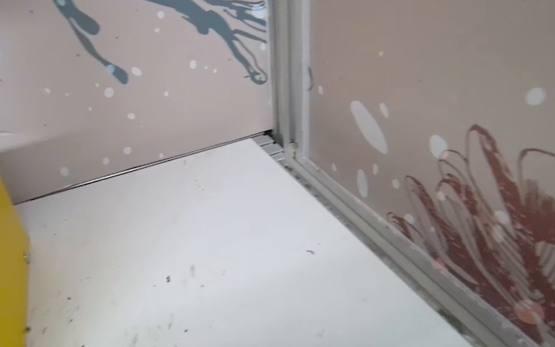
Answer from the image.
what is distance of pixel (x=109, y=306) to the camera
Pixel (x=109, y=306) sits about 0.27 m away.
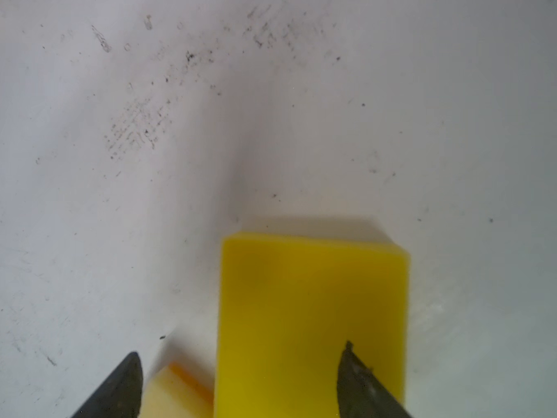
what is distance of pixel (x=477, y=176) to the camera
Pixel (x=477, y=176) sits about 0.12 m away.
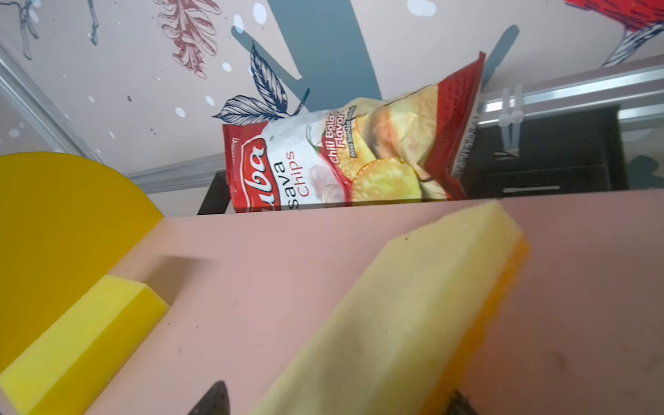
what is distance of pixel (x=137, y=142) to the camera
Pixel (x=137, y=142) sits about 0.55 m away.
